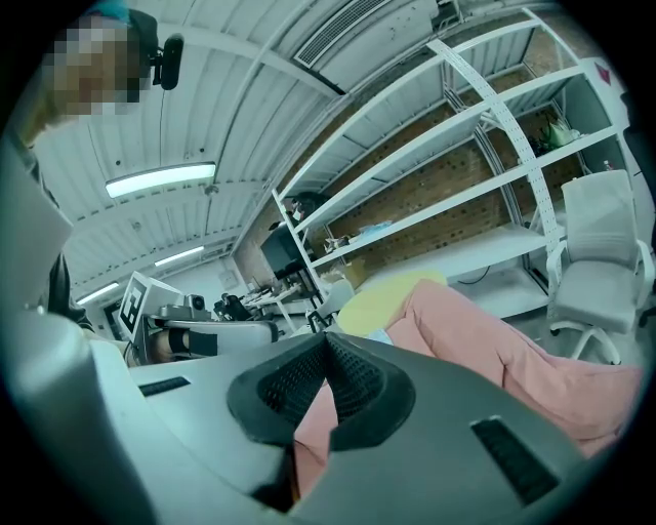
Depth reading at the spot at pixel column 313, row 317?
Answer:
Maybe 1.52 meters.
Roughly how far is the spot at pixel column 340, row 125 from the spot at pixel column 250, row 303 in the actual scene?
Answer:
Straight line: 4.22 meters.
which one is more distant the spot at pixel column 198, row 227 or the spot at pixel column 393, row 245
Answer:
That's the spot at pixel column 198, row 227.
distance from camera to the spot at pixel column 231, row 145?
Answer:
Its depth is about 1.67 meters.
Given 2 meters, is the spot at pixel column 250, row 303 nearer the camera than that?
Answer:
No
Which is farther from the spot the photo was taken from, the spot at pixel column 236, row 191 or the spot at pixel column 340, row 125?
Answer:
That would be the spot at pixel column 236, row 191.
